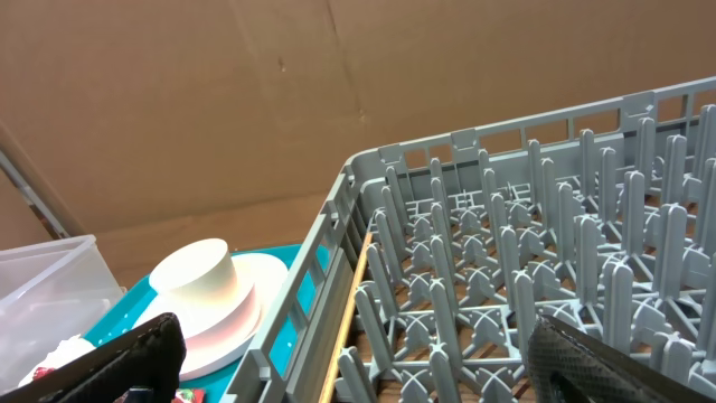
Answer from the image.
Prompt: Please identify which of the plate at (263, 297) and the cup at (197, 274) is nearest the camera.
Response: cup

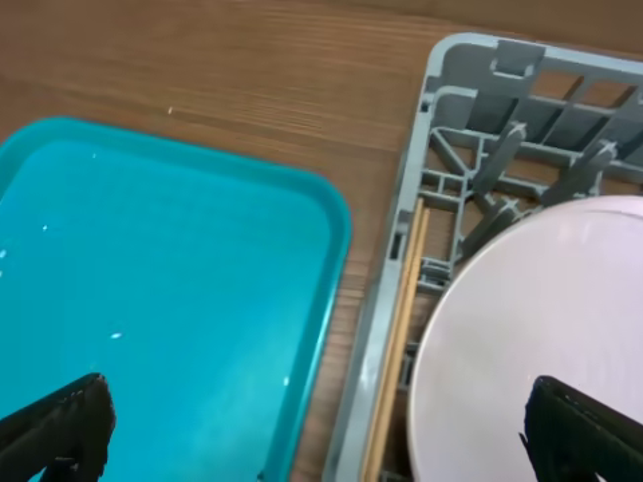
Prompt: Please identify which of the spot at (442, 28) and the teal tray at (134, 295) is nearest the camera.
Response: teal tray at (134, 295)

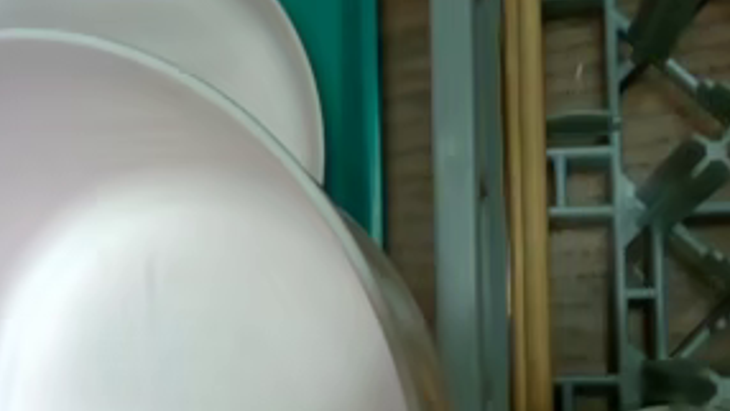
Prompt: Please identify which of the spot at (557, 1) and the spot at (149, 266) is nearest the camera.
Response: spot at (149, 266)

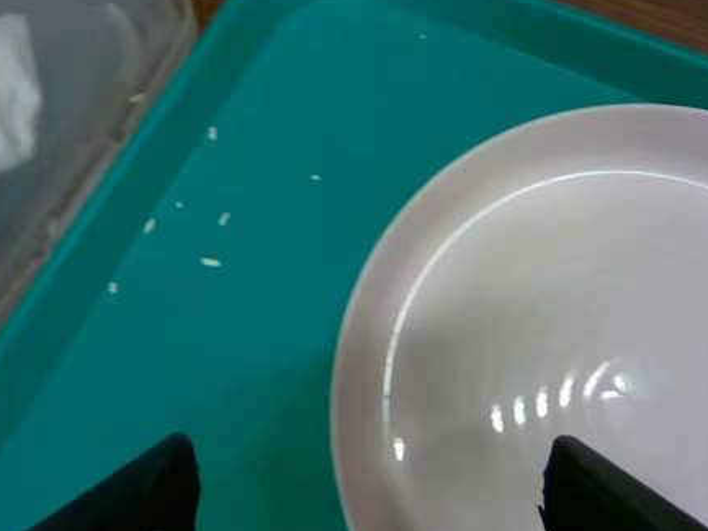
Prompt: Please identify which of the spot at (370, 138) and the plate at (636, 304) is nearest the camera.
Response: plate at (636, 304)

